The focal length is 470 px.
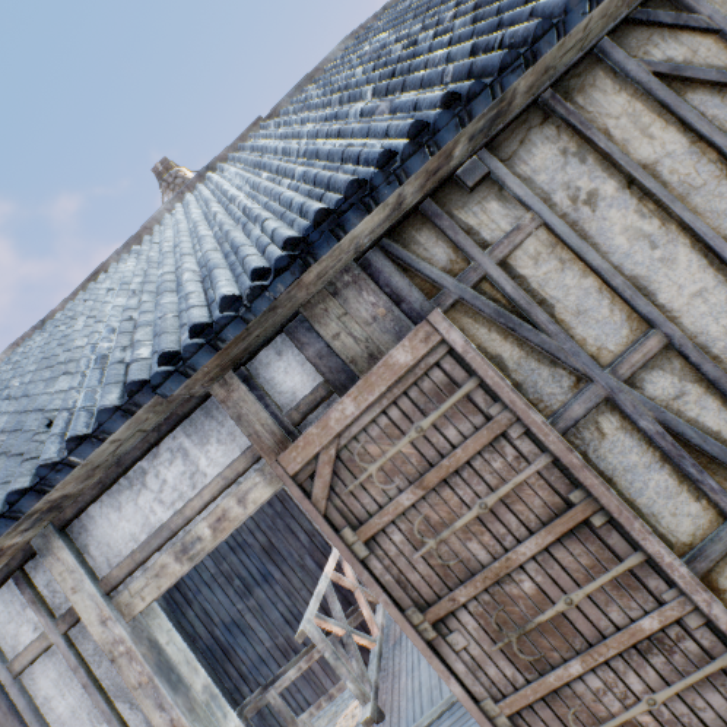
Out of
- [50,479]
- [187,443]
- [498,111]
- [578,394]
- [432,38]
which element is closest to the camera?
[50,479]

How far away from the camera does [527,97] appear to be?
95.8 inches

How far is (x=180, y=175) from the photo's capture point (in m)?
9.42

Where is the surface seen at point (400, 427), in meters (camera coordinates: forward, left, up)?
(2.26, -0.17, -0.30)

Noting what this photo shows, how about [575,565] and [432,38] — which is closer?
[575,565]

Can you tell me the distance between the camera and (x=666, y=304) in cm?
250

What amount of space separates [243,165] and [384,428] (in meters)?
3.59

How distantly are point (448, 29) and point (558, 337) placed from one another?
2.17 m

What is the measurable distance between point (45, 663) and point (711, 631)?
335 centimetres

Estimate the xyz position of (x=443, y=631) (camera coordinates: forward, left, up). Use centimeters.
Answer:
(229, -38, -128)

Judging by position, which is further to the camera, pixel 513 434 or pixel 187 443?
pixel 187 443

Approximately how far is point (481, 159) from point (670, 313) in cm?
128

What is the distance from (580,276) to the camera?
255cm

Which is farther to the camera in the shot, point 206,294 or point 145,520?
point 145,520

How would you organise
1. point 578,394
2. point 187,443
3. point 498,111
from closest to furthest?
point 498,111 < point 578,394 < point 187,443

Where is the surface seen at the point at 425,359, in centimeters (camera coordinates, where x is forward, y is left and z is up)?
(220, -28, 2)

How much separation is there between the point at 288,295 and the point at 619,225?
5.92 feet

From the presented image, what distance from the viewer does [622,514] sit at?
203 centimetres

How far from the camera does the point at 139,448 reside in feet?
8.64

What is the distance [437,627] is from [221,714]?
1.44 meters

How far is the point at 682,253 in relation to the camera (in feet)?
8.26

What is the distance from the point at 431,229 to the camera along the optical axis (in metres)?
2.64

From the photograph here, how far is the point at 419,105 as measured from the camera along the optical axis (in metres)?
2.18
